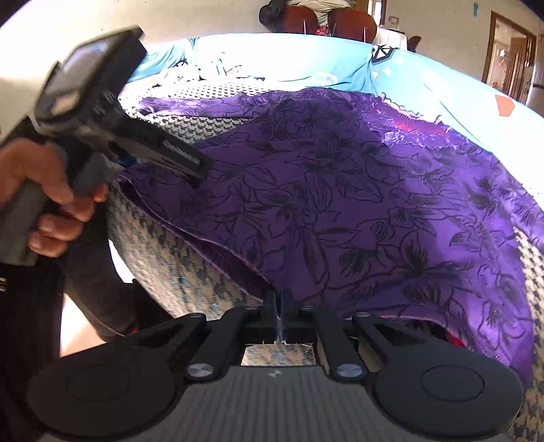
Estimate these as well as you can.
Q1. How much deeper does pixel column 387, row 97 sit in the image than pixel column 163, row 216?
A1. 24.8 centimetres

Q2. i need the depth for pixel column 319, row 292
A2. 17.8 centimetres

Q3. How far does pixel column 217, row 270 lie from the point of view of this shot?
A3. 20.9 centimetres

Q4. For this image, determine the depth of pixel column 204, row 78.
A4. 71.5 centimetres

